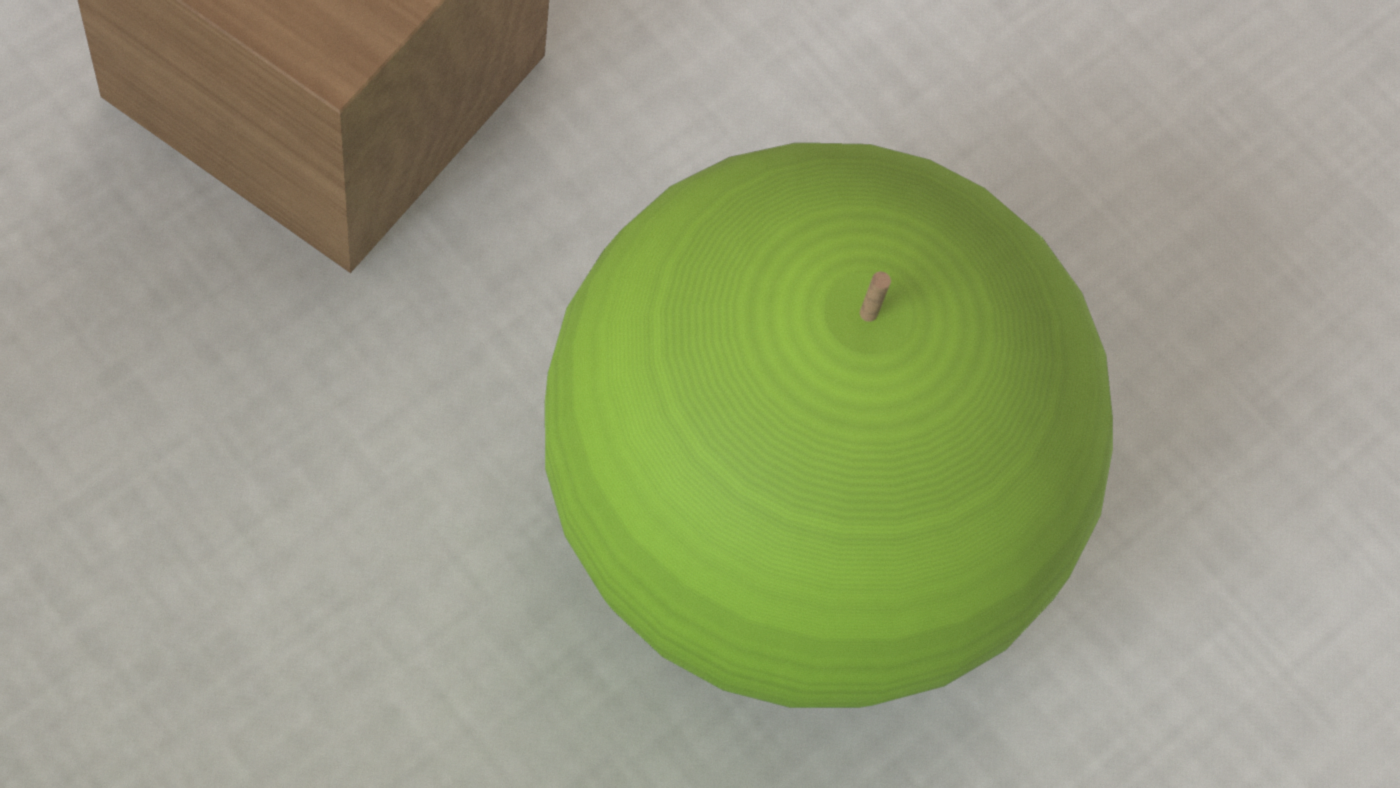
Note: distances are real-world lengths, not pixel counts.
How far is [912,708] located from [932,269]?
87 millimetres

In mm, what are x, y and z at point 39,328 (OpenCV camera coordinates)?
(-108, -11, 406)

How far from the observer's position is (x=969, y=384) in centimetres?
33.5

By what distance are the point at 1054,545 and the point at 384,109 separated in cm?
12.2

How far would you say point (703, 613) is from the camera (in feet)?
1.127

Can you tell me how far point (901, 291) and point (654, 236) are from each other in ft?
0.123

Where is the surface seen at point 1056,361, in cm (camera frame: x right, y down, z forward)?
(4.9, -0.4, 34.4)

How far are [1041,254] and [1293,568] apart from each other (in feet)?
0.292

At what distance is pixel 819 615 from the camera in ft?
1.108

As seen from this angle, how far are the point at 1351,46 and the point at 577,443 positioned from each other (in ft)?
0.608

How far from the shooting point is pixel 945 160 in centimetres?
43.6

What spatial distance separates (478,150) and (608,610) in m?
0.086

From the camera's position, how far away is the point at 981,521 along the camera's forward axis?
1.104 ft

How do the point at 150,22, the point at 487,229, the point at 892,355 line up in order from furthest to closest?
the point at 487,229 → the point at 150,22 → the point at 892,355

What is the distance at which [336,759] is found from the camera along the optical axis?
0.383 meters

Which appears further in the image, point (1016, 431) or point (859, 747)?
point (859, 747)

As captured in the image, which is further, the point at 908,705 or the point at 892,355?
the point at 908,705

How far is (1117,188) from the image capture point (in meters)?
0.437

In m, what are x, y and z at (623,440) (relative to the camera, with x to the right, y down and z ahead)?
(-0.010, 0.006, 0.341)

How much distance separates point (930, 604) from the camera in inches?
13.36

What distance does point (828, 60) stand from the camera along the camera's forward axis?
442 millimetres

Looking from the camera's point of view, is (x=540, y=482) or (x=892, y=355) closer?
(x=892, y=355)

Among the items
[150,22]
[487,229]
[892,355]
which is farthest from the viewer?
[487,229]
